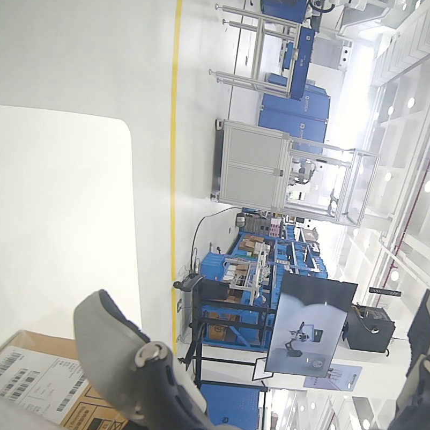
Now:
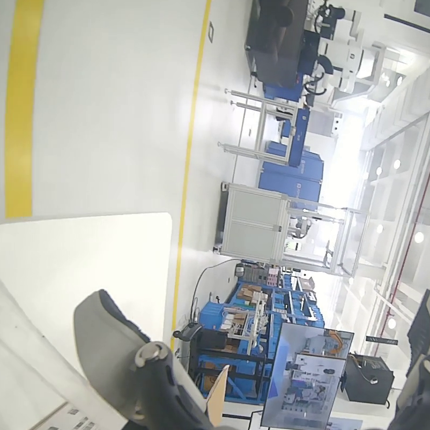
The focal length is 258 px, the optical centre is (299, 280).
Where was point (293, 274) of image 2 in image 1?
[296, 225]
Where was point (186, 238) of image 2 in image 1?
[179, 183]
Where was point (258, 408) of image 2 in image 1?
[262, 355]
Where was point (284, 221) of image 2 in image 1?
[286, 164]
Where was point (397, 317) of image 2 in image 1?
[401, 269]
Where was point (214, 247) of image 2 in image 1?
[212, 194]
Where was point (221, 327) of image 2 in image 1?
[223, 278]
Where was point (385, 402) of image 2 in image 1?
[384, 350]
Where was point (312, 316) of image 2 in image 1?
[315, 267]
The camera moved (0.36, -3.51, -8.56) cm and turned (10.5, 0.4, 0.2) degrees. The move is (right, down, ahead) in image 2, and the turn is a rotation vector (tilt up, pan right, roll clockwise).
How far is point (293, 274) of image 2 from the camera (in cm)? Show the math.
Match in image 1: (296, 225)
Lens distortion: small
Corrected for the turn = (296, 225) rotated by (-10.5, -0.4, -0.2) degrees = (294, 273)
Parallax in x = 294 − 293 = 1 px, too small to triangulate
Depth ≈ 733.9 cm
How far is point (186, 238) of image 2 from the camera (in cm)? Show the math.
Match in image 1: (179, 183)
Lens distortion: small
Corrected for the turn = (179, 183) rotated by (-10.5, -0.4, -0.2) degrees = (183, 234)
Parallax in y = 234 − 238 = -4 px, too small to triangulate
Depth ≈ 229.9 cm
